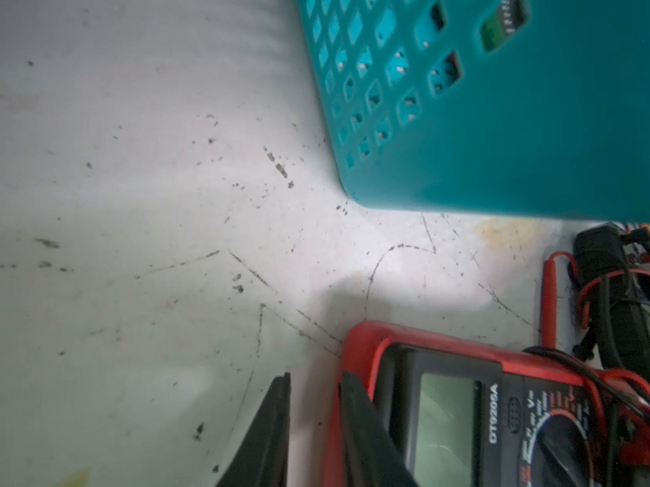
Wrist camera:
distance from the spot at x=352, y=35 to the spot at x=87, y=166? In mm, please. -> 95 millimetres
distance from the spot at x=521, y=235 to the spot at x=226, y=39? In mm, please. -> 222 millimetres
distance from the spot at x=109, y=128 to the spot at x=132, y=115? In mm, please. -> 8 millimetres
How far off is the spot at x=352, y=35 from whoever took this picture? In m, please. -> 0.091 metres
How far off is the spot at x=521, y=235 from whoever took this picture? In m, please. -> 0.207 metres
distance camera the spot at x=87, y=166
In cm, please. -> 8.4 centimetres
